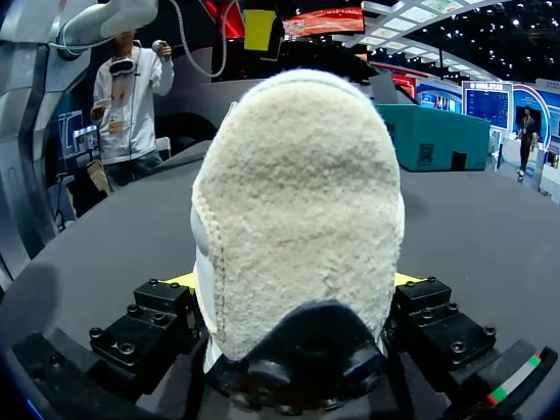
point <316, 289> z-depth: 5.5 centimeters.
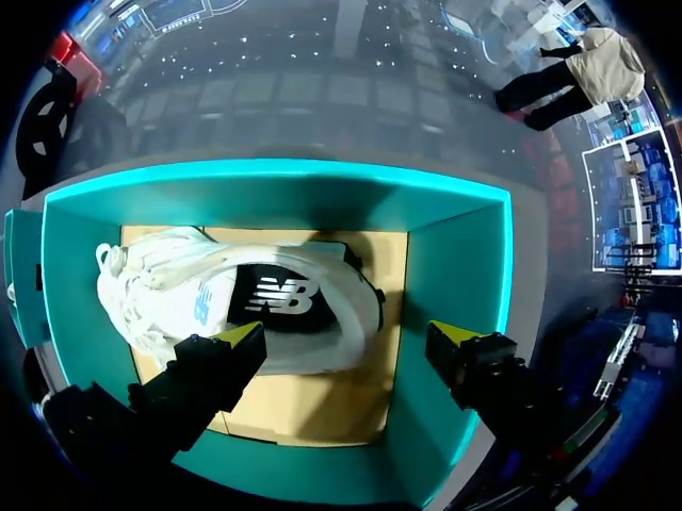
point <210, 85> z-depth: 20.6 centimeters.
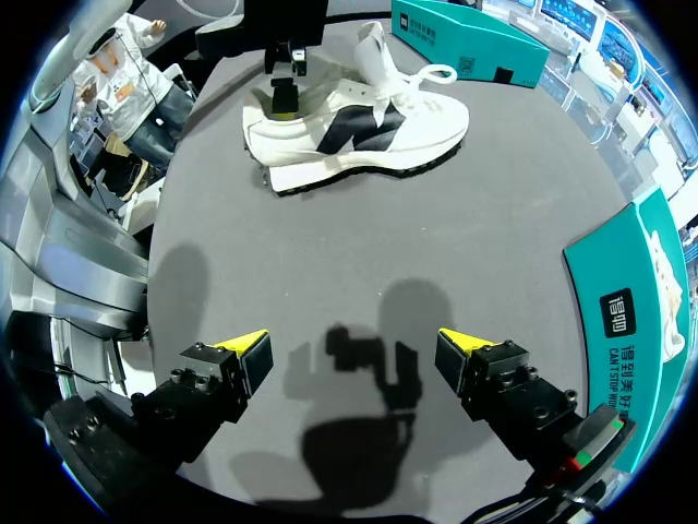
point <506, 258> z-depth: 22.8 centimeters.
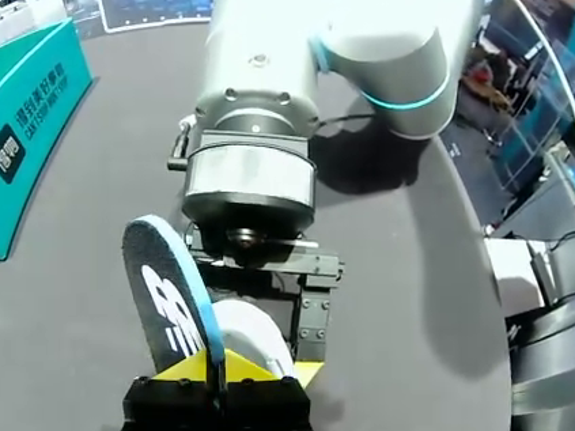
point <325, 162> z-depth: 35.2 centimeters.
